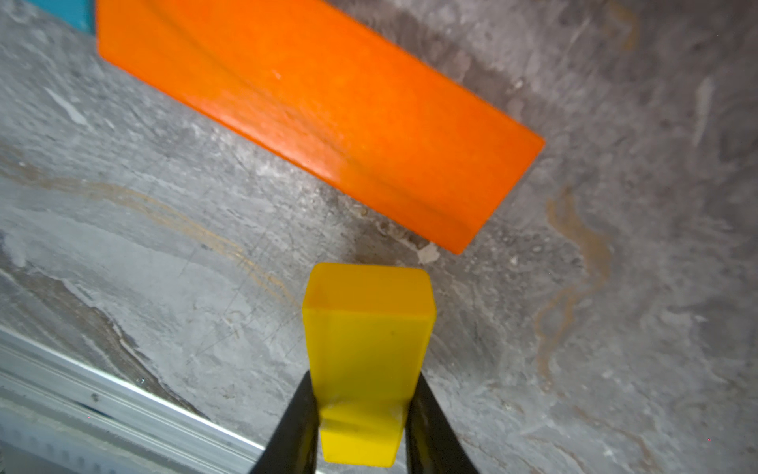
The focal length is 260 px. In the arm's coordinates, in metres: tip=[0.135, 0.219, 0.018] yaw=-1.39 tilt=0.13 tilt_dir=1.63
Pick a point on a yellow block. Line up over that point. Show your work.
Yellow block: pixel (368, 328)
Where the gripper would land: (365, 384)
Error right in the picture ≈ 0.002 m
Error up in the picture ≈ 0.041 m
Picture right, in the arm's axes = (cos(yaw), sin(yaw)) = (cos(-1.39), sin(-1.39)) = (0.180, -0.984)
Picture up, in the arm's axes = (-sin(yaw), cos(yaw)) = (0.984, 0.180)
Move = error right · picture right + error up · picture up = 0.002 · (0.180, -0.984) + 0.041 · (0.984, 0.180) = (0.041, 0.005) m
Goal = tip + move = (0.135, 0.219) + (0.041, 0.005) = (0.176, 0.224) m
Length of the move = √(0.041² + 0.005²) = 0.041 m
Lined up already (within 0.02 m)? 0.041 ≥ 0.02, so no
